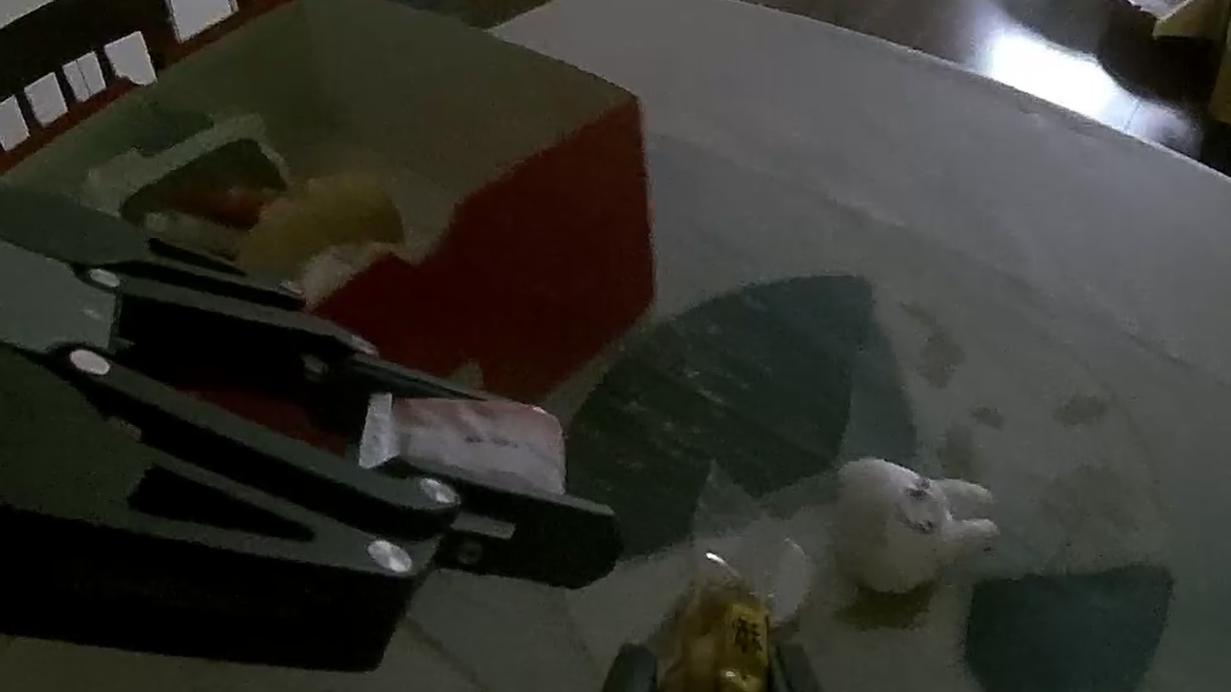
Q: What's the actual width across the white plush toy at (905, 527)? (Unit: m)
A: 0.051 meters
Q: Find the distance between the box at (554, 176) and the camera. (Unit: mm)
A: 306 millimeters
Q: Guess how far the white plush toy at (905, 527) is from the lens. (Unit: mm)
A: 298 millimeters
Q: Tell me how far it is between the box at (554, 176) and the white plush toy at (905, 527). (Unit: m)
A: 0.172 meters
